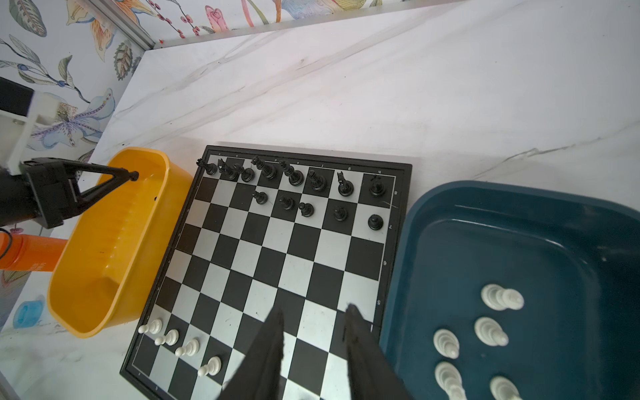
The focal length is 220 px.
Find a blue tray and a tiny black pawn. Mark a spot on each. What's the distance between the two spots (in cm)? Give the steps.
Blue tray: at (552, 245), depth: about 19.9 cm
Tiny black pawn: at (376, 222), depth: about 22.6 cm
Offset across the image: about 14.9 cm
Depth offset = 22.6 - 19.9 = 2.7 cm
Distance = sqrt(offset across the image^2 + depth offset^2) = sqrt(14.9^2 + 2.7^2) = 15.1 cm
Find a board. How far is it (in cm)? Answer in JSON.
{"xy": [252, 257], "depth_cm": 28.0}
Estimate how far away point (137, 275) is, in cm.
29.8
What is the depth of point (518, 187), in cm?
16.9
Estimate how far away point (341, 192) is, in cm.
25.8
